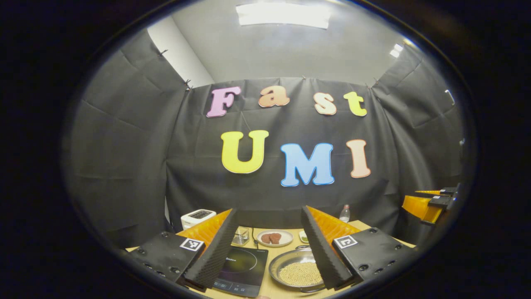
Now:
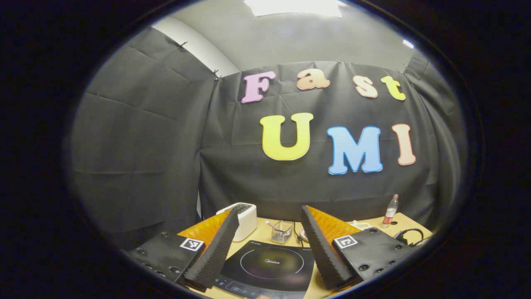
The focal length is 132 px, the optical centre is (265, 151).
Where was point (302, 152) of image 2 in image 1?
[256, 166]
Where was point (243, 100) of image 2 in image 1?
[208, 114]
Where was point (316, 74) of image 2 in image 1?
[278, 92]
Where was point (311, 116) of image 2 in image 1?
[267, 133]
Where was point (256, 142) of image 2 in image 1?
[216, 155]
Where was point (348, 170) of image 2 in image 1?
[299, 183]
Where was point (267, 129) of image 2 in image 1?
[227, 144]
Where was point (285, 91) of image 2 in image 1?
[247, 108]
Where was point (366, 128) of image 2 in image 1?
[319, 145]
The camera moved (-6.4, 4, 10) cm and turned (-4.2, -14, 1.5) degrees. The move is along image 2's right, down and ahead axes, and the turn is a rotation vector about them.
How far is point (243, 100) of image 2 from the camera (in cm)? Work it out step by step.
Same point in image 1: (208, 114)
Lens distortion: too large to triangulate
Depth: about 103.7 cm
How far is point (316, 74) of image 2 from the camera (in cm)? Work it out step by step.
Same point in image 1: (278, 92)
Lens distortion: too large to triangulate
Depth: about 87.2 cm
